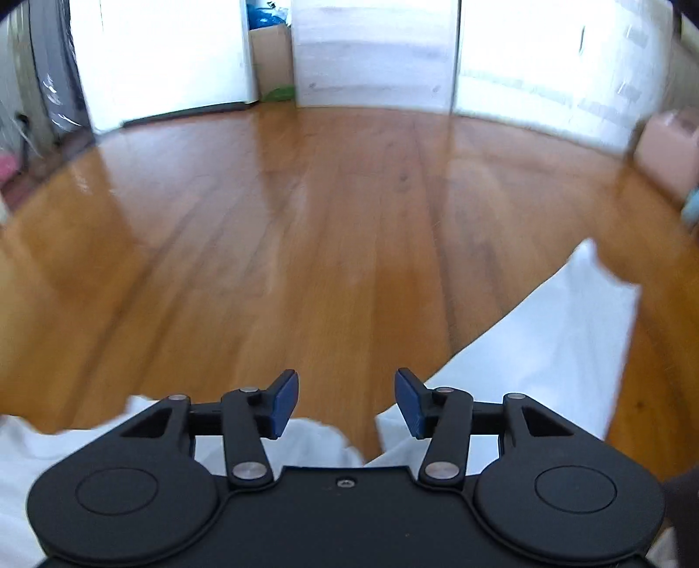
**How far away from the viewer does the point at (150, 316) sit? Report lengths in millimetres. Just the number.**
268

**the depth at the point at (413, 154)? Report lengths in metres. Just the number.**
0.505

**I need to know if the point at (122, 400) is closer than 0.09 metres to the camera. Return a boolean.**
False

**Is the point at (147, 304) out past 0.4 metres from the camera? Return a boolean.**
False

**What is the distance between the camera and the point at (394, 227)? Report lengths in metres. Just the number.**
0.353

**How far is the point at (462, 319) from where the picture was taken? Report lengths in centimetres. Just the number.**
26.3

